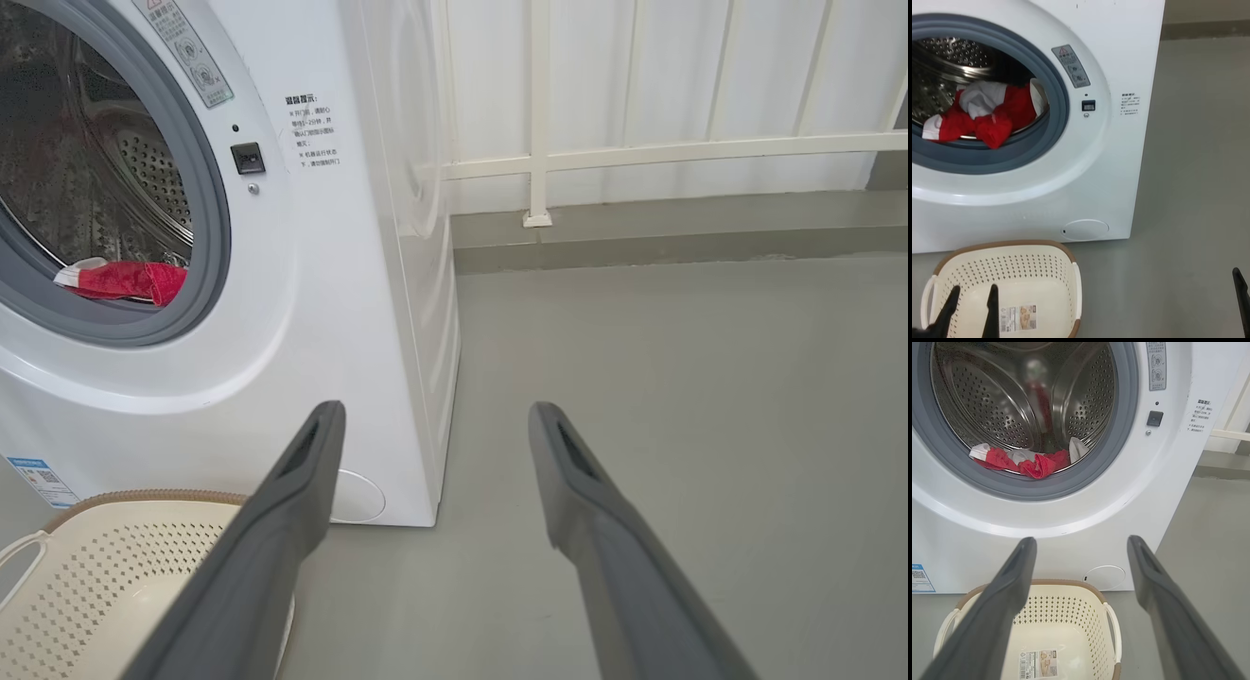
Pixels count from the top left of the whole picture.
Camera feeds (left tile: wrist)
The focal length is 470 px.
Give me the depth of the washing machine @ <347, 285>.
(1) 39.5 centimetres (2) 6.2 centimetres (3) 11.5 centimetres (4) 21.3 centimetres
(1)
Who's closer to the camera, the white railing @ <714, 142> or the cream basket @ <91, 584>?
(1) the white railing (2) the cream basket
(2)
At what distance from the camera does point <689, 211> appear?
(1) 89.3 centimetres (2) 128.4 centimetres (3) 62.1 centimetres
(2)
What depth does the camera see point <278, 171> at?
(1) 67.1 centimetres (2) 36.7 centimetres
(2)
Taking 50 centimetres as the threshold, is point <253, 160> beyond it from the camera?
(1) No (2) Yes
(1)
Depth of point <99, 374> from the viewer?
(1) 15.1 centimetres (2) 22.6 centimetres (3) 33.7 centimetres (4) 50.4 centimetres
(4)
